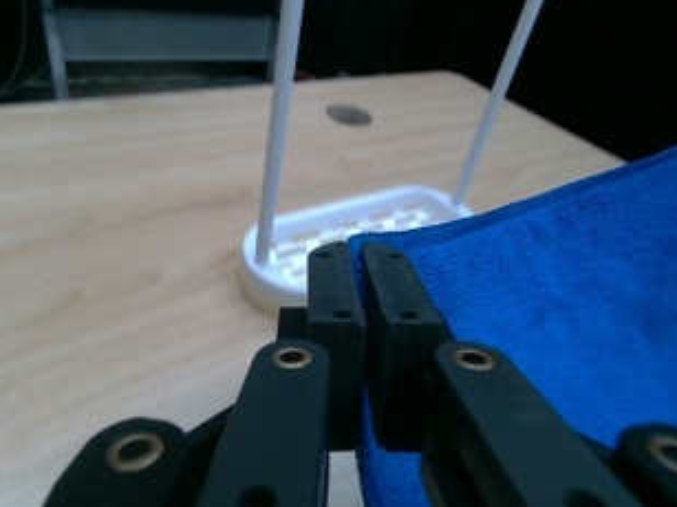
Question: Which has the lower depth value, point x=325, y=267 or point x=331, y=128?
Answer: point x=325, y=267

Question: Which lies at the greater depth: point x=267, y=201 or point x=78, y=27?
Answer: point x=78, y=27

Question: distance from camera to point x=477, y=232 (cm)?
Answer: 15.4

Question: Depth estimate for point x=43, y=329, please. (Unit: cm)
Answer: 22.6

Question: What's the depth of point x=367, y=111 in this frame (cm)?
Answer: 51.6

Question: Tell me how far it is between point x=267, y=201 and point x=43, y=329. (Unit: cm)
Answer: 12.8

